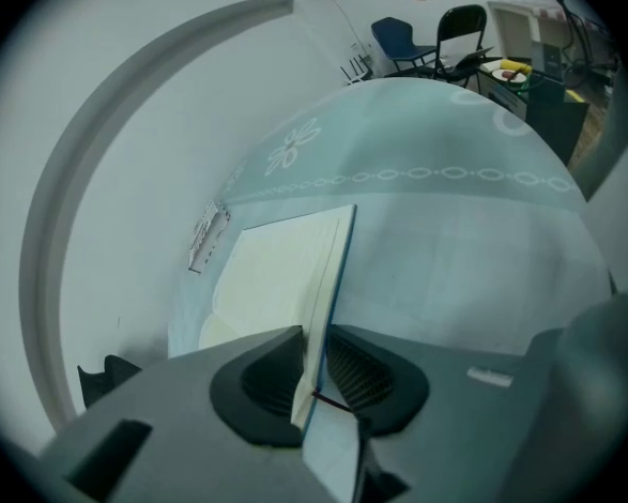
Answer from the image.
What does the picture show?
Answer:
A gripper is at an open notebook on a surface with a pale blue-green patterned cover, with chairs and a cluttered desk in the background.
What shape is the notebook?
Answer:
The notebook is rectangular.
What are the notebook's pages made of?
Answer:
They seem to be made of paper.
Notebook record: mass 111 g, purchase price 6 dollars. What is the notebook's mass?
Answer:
The notebook's mass is 111 g.
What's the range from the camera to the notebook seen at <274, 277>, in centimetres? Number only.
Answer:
18
